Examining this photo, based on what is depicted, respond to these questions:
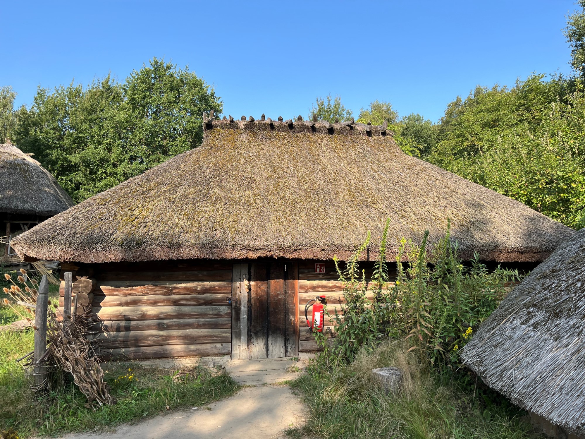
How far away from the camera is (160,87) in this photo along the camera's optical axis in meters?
20.7

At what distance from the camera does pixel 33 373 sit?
174 inches

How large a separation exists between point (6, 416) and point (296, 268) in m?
4.35

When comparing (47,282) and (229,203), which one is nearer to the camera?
(47,282)

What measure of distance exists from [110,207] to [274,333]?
11.5 ft

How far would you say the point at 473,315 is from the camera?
456 centimetres

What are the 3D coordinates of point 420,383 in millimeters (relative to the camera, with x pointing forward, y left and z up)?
(4234, -1488, -1908)

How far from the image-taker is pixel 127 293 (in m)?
6.08

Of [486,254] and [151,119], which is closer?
[486,254]

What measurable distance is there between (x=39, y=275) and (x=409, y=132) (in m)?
26.5

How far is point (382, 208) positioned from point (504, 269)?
2.22 metres

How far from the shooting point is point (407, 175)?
802cm

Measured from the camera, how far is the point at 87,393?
176 inches

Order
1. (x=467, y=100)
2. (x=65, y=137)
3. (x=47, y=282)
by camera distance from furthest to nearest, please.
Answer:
(x=467, y=100) → (x=65, y=137) → (x=47, y=282)

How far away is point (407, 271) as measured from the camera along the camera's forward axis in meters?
6.51

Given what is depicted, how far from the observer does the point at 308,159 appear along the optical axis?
7969mm

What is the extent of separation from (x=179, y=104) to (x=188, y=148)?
3.00 m

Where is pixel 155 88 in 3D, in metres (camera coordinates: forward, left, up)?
(20.62, 7.78, 7.45)

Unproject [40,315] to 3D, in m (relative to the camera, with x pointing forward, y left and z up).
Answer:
(4.48, 3.10, -1.18)

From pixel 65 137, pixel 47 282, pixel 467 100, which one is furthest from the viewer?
pixel 467 100

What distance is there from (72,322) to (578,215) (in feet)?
35.3

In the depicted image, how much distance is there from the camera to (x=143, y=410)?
14.9 feet

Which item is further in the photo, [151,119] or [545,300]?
[151,119]
